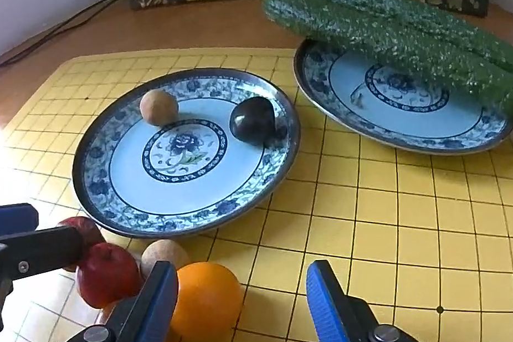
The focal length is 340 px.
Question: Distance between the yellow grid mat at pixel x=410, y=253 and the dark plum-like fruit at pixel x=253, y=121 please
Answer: approx. 11.3 centimetres

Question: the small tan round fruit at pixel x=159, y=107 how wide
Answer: approx. 2.6 centimetres

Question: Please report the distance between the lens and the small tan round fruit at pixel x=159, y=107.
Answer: approx. 21.8 centimetres

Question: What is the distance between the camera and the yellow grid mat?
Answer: approx. 15.6 centimetres

